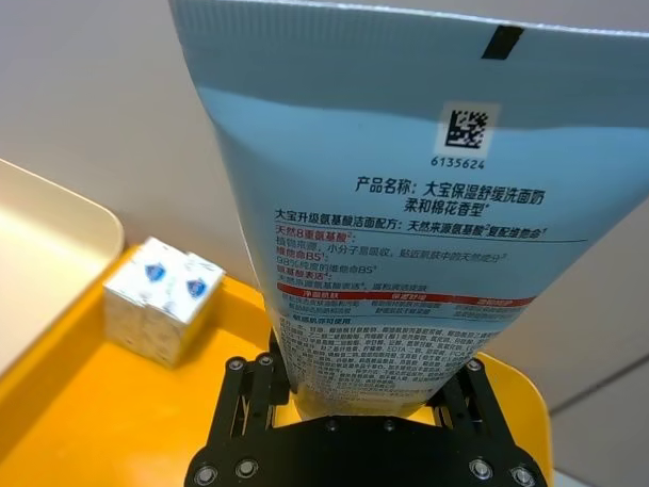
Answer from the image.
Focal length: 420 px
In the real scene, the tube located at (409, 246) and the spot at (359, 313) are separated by 2.2 cm, point to point.
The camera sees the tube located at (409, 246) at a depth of 7.1 cm.
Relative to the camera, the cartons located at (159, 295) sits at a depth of 32.4 cm.
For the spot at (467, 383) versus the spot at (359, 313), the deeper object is the spot at (467, 383).
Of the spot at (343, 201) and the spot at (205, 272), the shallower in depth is the spot at (343, 201).
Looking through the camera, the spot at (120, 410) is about 35.8 cm away.
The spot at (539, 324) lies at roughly 30.7 cm from the camera.
